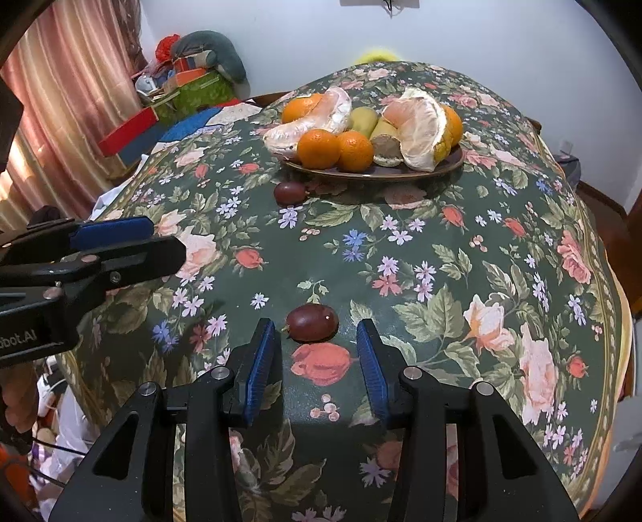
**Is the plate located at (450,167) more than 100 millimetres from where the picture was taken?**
yes

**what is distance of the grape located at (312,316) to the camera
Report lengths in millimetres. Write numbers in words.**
one hundred twenty-two millimetres

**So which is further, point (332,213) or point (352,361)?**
point (332,213)

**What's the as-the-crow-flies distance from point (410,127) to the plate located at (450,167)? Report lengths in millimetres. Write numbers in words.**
forty-seven millimetres

